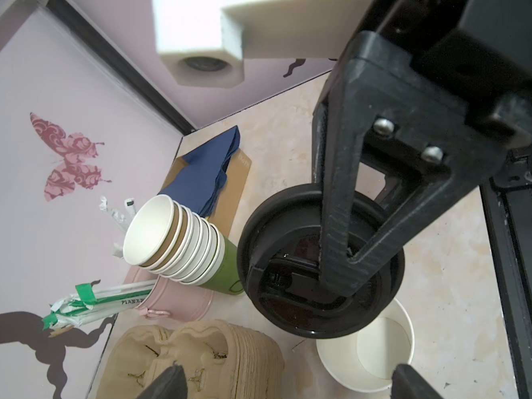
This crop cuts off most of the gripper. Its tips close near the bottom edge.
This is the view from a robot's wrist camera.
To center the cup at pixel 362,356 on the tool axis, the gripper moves 3.7 in to the right and 7.2 in down.
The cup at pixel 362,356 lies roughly 10.3 in from the fingertips.
